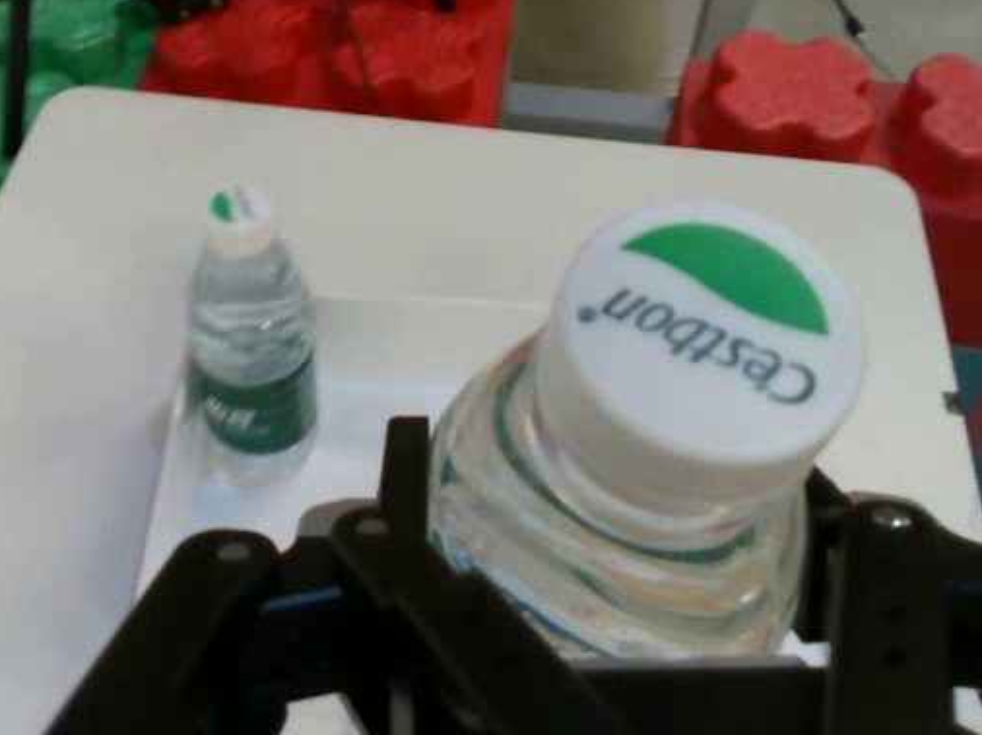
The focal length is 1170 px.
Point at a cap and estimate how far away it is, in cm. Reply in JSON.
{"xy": [239, 222], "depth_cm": 50.1}
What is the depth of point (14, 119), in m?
0.864
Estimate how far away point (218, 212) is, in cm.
50.5
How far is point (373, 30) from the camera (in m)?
0.982
